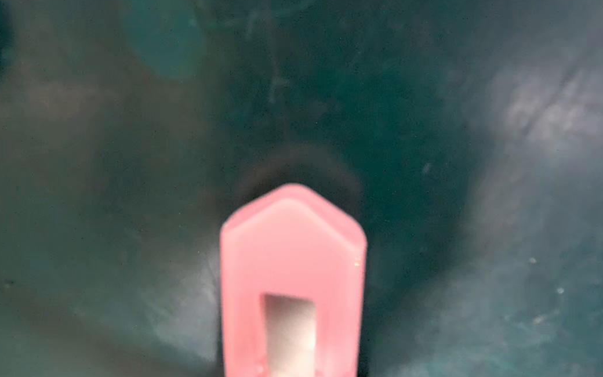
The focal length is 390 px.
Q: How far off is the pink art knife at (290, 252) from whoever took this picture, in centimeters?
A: 7.0cm
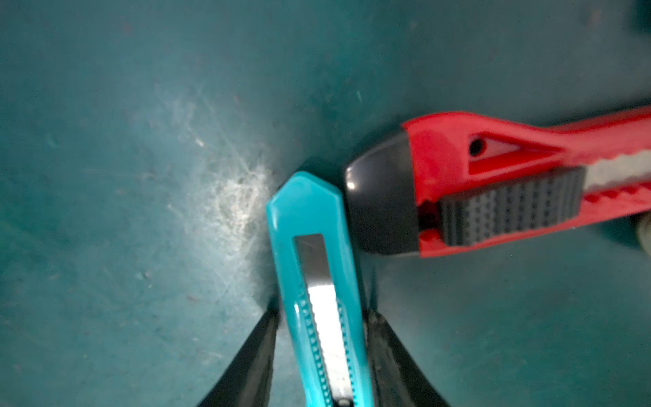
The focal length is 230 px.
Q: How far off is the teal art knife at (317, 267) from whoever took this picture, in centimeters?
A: 7.4cm
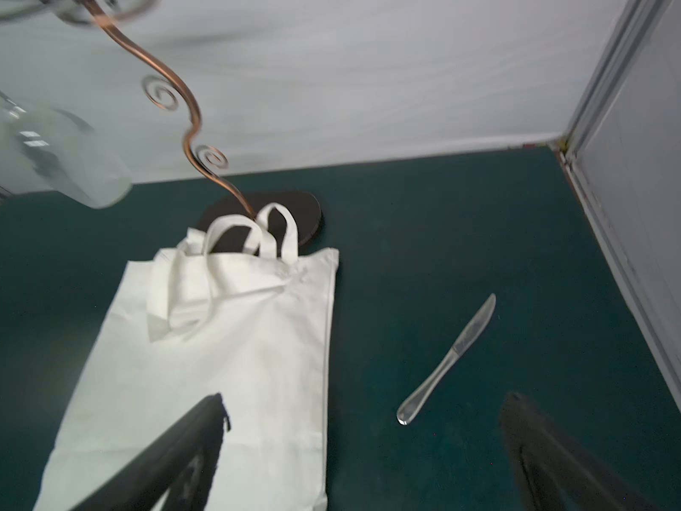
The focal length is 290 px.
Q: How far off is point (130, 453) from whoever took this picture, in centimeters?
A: 36.0cm
